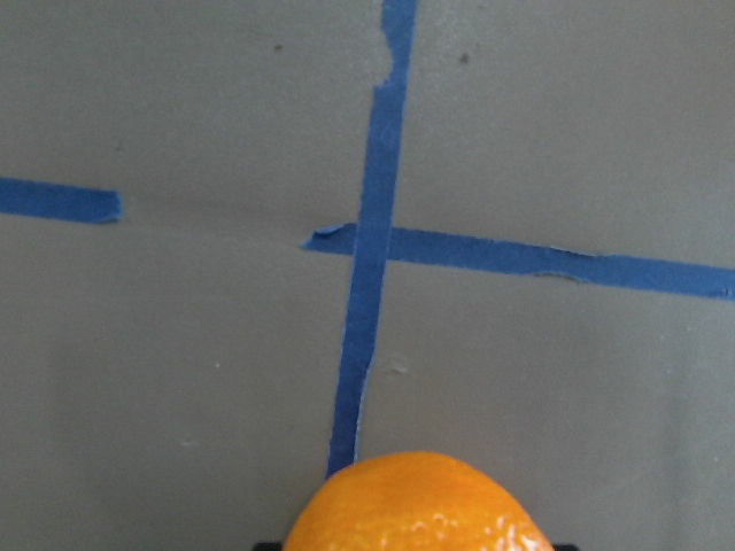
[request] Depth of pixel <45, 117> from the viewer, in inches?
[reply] 5.8 inches.
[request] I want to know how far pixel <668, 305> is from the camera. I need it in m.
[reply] 0.165 meters.
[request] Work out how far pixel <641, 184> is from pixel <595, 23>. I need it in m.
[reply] 0.051 meters.
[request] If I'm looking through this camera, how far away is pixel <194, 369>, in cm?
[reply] 15.2 centimeters.
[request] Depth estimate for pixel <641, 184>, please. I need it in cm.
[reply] 16.4 centimeters.
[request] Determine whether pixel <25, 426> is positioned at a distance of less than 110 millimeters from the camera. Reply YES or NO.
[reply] NO.
